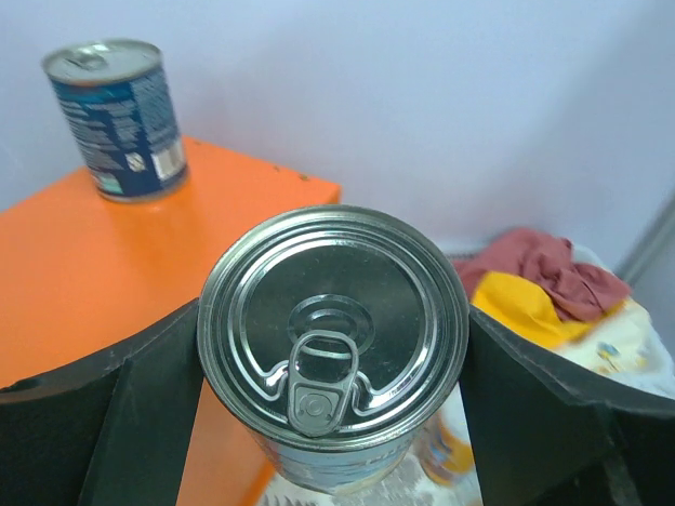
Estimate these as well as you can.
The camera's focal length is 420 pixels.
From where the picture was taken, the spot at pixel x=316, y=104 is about 51.1 cm away.
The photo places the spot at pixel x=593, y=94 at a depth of 54.8 cm.
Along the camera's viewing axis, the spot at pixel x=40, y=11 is 41.0 cm out.
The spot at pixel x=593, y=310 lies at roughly 60.1 cm from the camera.
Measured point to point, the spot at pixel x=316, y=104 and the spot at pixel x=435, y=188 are 22.1 cm apart.
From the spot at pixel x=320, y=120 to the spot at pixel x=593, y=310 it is 47.0 cm.
